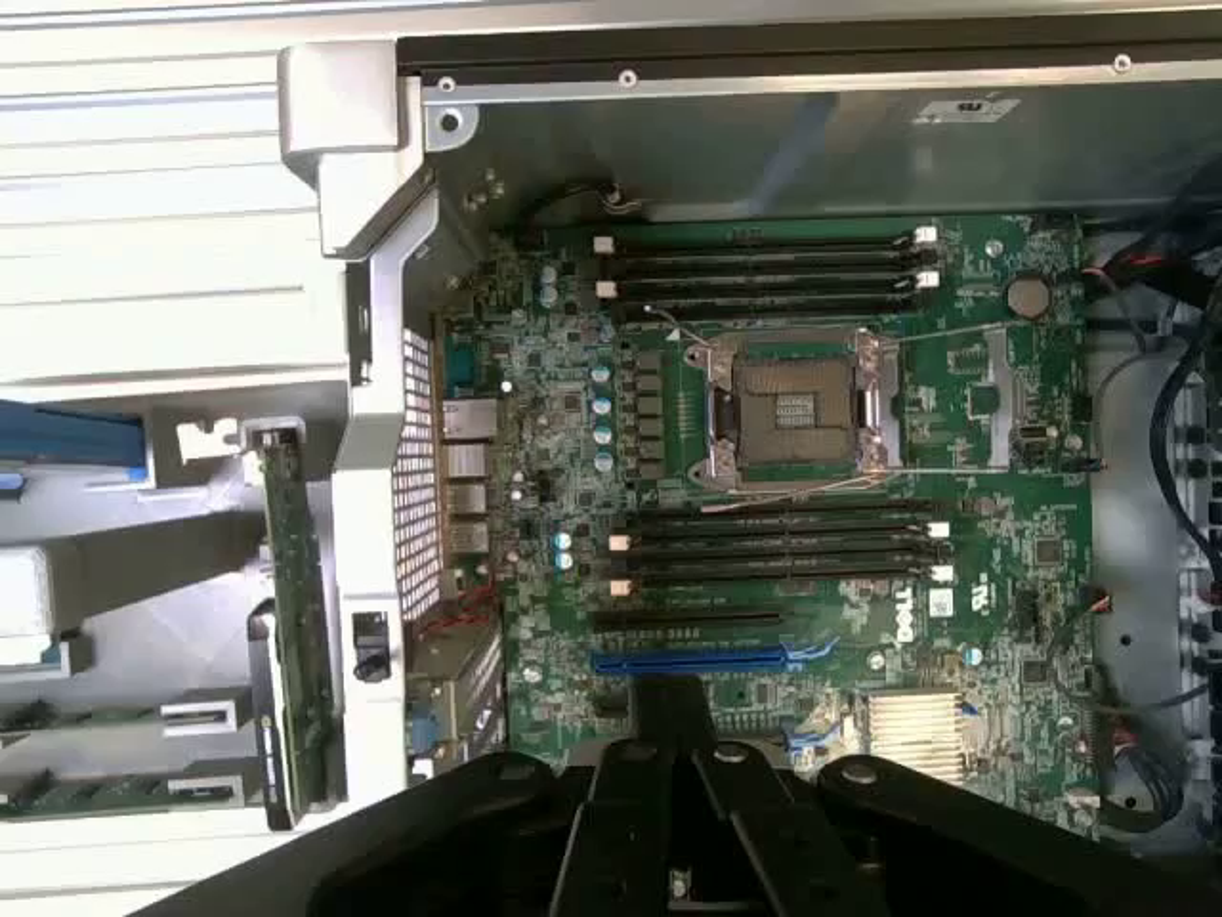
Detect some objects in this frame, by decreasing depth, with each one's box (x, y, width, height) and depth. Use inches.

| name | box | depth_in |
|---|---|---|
| green motherboard | [439, 216, 659, 617] | 14.0 |
| silver heatsink | [867, 690, 97, 95] | 13.9 |
| blue plastic part | [590, 638, 248, 38] | 13.9 |
| blue plastic part | [445, 342, 30, 55] | 13.7 |
| blue plastic part | [0, 401, 145, 69] | 10.7 |
| blue plastic part | [411, 714, 28, 41] | 9.5 |

